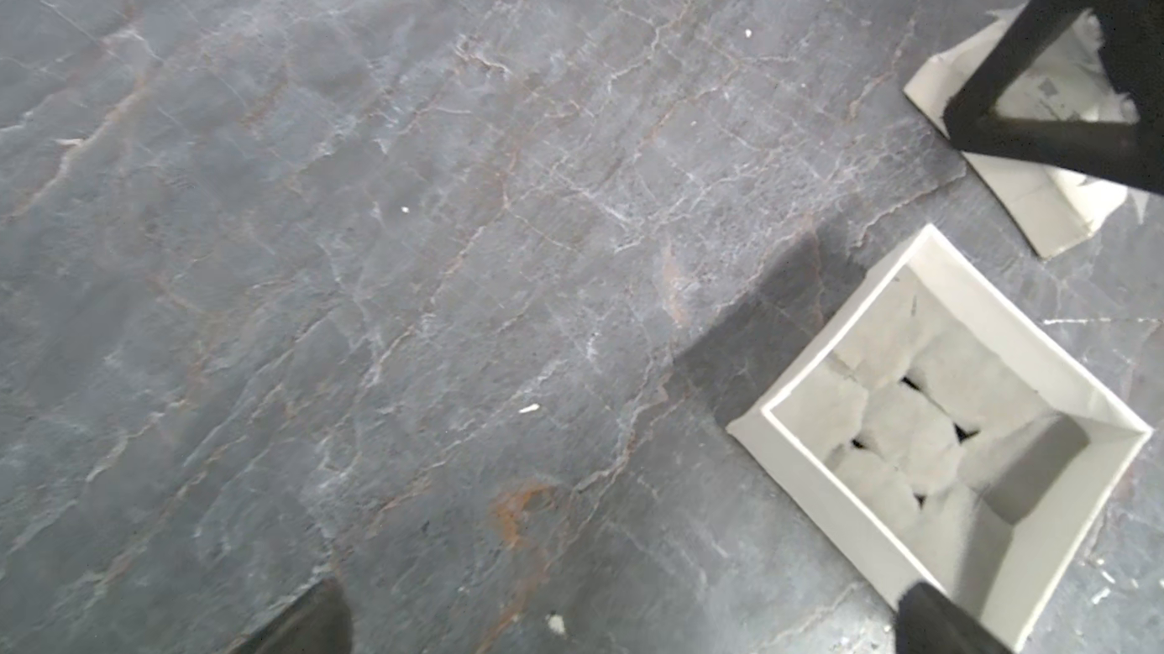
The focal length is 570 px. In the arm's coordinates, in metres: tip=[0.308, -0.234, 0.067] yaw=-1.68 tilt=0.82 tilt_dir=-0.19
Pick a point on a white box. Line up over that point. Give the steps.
White box: at (1053, 494)
Spot straight below the gripper: (607, 559)
Error right in the image ~ 0.125 m
Error up in the image ~ 0.015 m
Image right, in the arm's axes = (cos(yaw), sin(yaw)) = (cos(-1.68), sin(-1.68)) = (-0.109, -0.994)
Image up, in the arm's axes = (-sin(yaw), cos(yaw)) = (0.994, -0.109)
Move = error right * image right + error up * image up = 0.125 * (-0.109, -0.994) + 0.015 * (0.994, -0.109) = (0.001, -0.126) m
Goal = tip + move = (0.308, -0.234) + (0.001, -0.126) = (0.309, -0.360) m
Distance to move = sqrt(0.001**2 + (-0.126)**2) = 0.126 m
Lined up before the move (within 0.02 m)? 0.126 >= 0.02, so no
